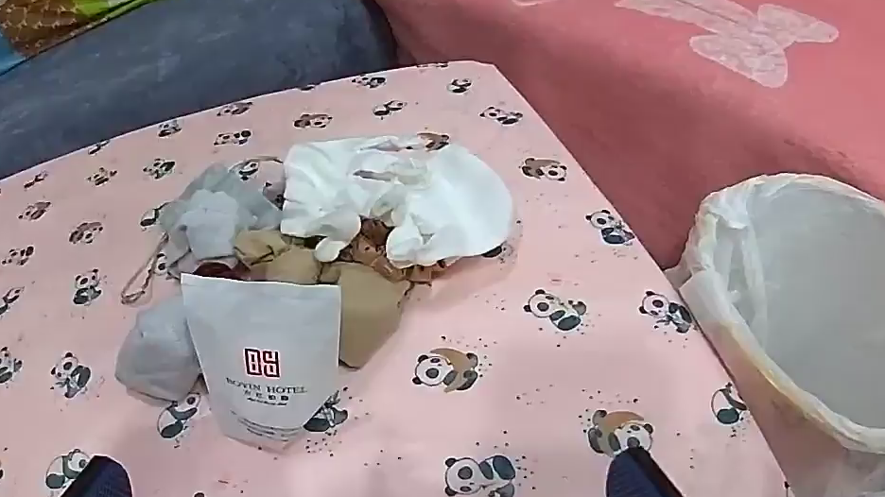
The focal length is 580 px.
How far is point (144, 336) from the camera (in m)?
0.305
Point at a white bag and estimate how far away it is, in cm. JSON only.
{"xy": [847, 337], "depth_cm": 39.1}
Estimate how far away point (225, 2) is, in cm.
87.6
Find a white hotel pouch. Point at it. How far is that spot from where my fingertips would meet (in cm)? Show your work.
Where the fingertips would meet: at (368, 441), depth ≈ 13.1 cm
White hotel pouch: at (264, 337), depth ≈ 24.4 cm
Forward = object depth − fingertip depth = 24.4 − 13.1 = 11.3 cm
Right of the fingertips ≈ -4.4 cm
Down from the fingertips ≈ -1.4 cm
Total distance = √(forward² + right² + down²) = √(11.3² + (-4.4)² + (-1.4)²) = 12.2 cm
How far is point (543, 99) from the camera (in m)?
0.613
